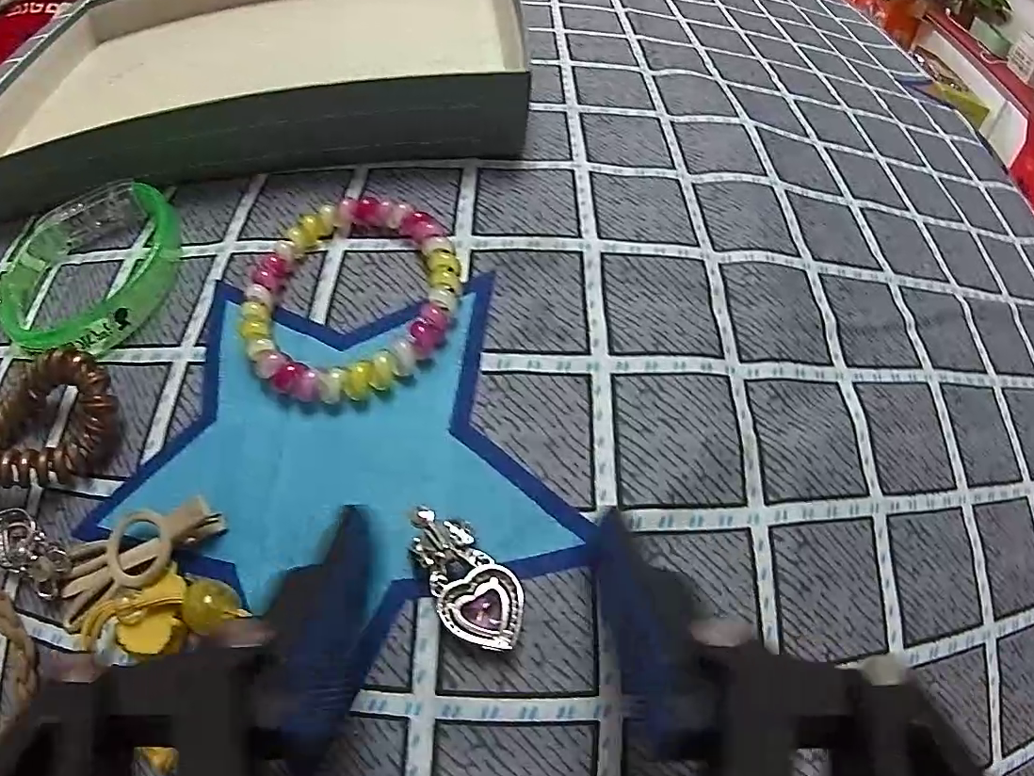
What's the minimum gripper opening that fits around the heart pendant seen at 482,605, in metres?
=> 0.018 metres
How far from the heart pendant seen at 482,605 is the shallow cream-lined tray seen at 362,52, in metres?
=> 0.250 metres
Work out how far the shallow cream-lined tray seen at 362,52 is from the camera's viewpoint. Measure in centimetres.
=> 24.5 centimetres
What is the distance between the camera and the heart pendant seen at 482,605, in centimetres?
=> 11.6 centimetres
